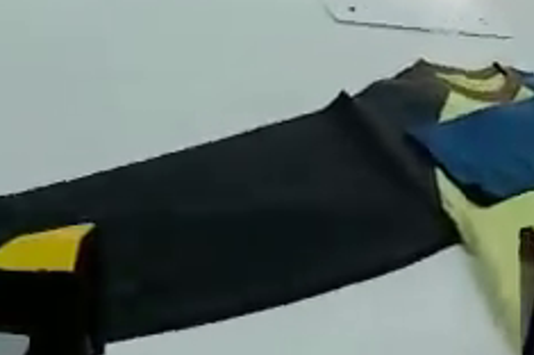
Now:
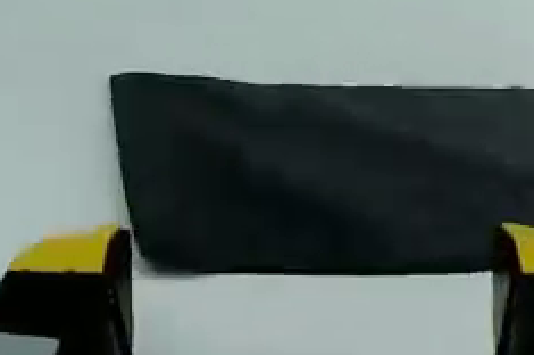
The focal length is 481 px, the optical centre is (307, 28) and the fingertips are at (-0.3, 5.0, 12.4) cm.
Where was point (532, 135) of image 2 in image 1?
[288, 170]
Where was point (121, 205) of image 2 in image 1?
out of view
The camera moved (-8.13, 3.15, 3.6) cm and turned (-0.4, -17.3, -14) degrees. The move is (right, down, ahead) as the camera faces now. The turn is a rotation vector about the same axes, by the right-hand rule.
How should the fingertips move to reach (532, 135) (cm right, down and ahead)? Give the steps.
In image 1: (288, 170)
Lens distortion: too large to triangulate
Estimated depth ≈ 26.5 cm
Right of the camera ≈ 13.7 cm
Down from the camera ≈ 6.5 cm
From the fingertips = (right, down, depth) - fingertips = (13.7, 6.5, 26.5) - (-0.3, 5.0, 12.4) = (14.0, 1.5, 14.1) cm
Between the fingers? no
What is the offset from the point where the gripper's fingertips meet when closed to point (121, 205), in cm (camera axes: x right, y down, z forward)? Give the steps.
In image 1: out of view, so can't triangulate
Estimated depth ≈ 14.9 cm
Right of the camera ≈ -6.4 cm
Down from the camera ≈ 6.1 cm
From the fingertips = (right, down, depth) - fingertips = (-6.4, 6.1, 14.9) - (-0.3, 5.0, 12.4) = (-6.1, 1.1, 2.5) cm
Between the fingers? no
